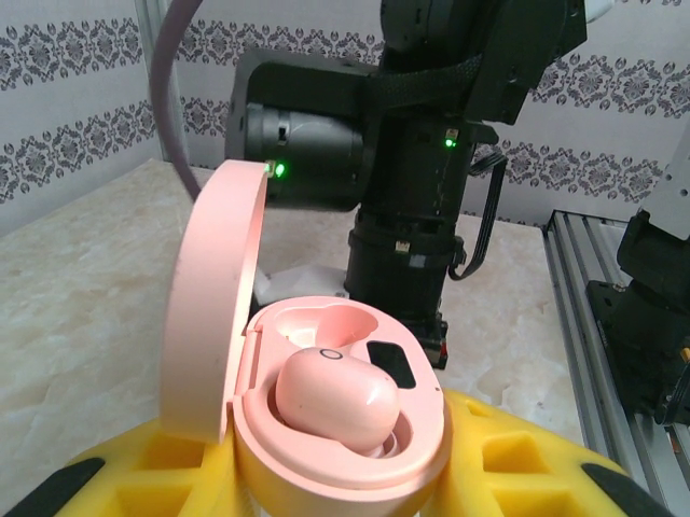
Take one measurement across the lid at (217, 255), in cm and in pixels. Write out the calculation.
Actual size ≈ 4.9 cm
Edges: (186, 430), (234, 161)
Size in the image = √((234 - 186)² + (430 - 161)²) = 273 px
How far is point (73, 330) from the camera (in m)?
0.423
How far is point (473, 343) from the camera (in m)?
0.439
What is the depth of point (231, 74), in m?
0.756
